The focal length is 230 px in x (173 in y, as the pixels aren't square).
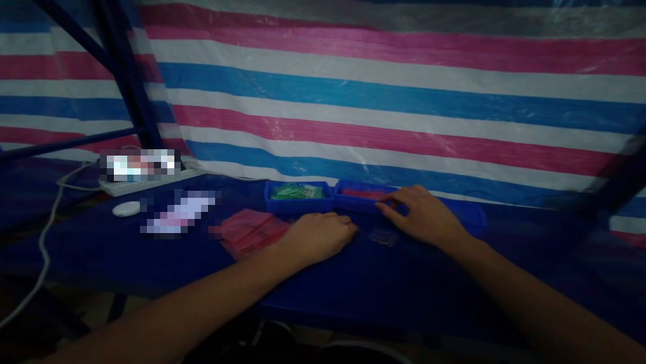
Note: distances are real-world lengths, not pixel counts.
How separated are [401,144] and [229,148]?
1.567ft

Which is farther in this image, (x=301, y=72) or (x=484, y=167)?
(x=484, y=167)

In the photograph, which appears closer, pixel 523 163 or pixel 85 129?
pixel 523 163

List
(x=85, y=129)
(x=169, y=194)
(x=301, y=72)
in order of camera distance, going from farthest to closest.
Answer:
(x=85, y=129) > (x=169, y=194) > (x=301, y=72)

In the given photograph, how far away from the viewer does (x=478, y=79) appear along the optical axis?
1.615 feet

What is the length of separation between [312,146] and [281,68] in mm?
251

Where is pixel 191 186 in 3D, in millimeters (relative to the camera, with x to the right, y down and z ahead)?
(-384, 18, 654)

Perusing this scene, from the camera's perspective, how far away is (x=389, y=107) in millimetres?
550

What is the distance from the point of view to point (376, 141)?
1.949 ft

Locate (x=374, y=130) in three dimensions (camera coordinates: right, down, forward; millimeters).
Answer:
(129, -173, 579)

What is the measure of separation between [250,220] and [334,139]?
0.34m

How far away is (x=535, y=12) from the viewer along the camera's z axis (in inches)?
14.73

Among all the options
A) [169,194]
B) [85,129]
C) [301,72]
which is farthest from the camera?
[85,129]

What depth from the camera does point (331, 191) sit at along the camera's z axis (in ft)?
1.69

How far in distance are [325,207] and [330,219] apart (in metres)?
0.13

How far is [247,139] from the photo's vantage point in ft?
2.00

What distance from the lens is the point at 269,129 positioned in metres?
0.57

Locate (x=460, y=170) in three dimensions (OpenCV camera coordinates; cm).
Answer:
(36.1, -4.1, 61.5)

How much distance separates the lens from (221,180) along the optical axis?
0.67 meters

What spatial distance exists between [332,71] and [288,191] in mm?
377

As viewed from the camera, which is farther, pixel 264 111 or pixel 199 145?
pixel 199 145

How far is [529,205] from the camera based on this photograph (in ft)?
1.96

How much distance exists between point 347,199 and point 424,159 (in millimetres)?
270
